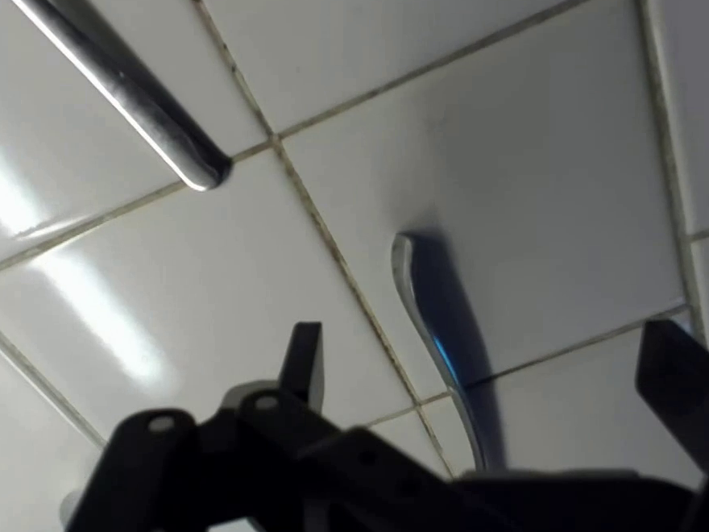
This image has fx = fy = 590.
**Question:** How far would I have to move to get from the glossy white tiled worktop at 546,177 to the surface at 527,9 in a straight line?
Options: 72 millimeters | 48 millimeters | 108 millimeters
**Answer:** 48 millimeters

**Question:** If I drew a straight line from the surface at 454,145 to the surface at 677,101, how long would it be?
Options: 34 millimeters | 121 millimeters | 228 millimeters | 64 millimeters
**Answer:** 64 millimeters

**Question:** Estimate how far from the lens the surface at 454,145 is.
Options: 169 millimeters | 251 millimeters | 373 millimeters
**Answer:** 169 millimeters

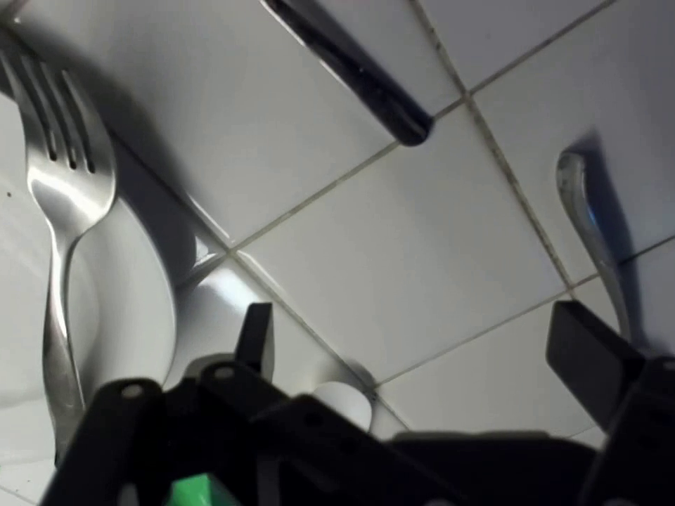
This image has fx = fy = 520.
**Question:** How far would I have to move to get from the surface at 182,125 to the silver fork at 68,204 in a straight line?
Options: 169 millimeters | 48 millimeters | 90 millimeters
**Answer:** 48 millimeters

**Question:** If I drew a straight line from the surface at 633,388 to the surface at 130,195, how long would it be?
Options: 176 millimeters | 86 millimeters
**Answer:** 176 millimeters

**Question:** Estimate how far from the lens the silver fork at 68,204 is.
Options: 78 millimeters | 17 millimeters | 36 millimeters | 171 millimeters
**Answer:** 171 millimeters

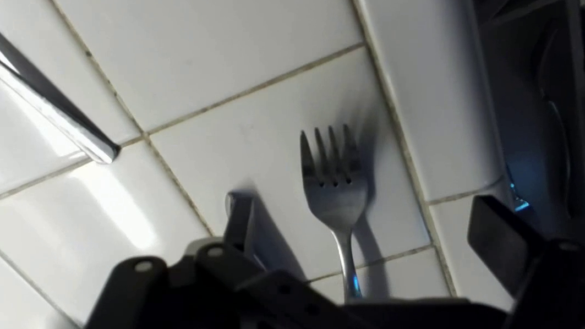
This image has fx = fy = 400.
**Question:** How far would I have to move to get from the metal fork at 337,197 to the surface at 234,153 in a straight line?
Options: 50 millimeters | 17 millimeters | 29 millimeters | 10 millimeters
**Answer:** 50 millimeters

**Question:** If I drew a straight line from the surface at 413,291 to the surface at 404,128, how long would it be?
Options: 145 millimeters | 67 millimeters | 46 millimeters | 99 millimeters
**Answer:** 99 millimeters

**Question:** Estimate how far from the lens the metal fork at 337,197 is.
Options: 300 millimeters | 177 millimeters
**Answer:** 177 millimeters

